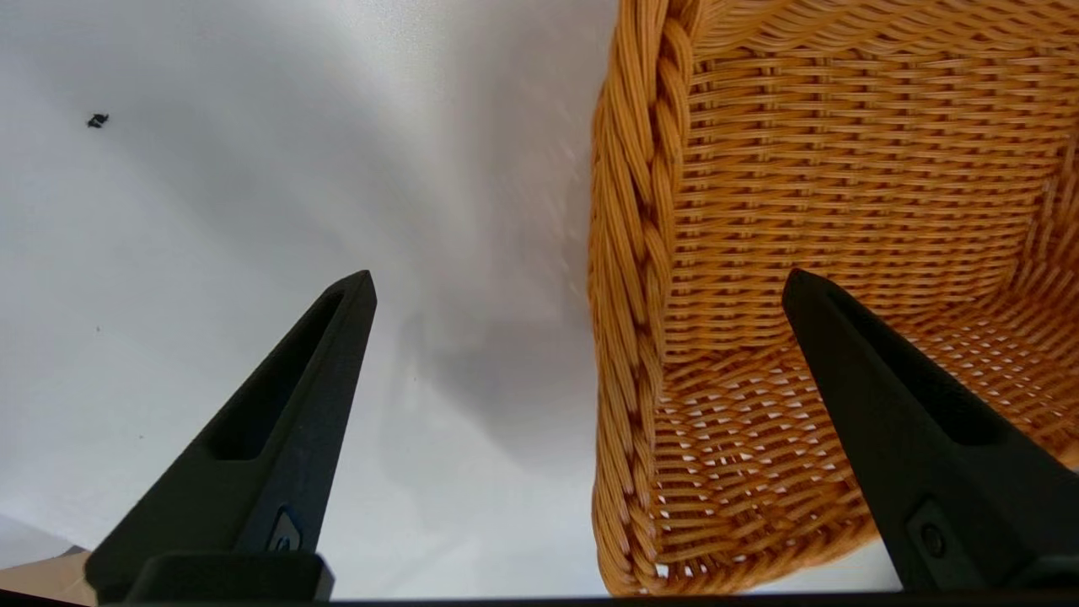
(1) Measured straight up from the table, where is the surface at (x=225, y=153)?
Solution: approx. 0.000 metres
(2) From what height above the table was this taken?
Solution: approx. 0.183 metres
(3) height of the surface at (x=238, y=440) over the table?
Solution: approx. 0.108 metres
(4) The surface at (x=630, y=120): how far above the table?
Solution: approx. 0.090 metres
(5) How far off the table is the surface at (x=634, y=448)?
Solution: approx. 0.093 metres
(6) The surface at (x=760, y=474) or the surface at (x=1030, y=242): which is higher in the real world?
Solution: the surface at (x=760, y=474)
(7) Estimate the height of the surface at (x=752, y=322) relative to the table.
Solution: approx. 0.018 metres
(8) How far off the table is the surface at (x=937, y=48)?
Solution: approx. 0.019 metres
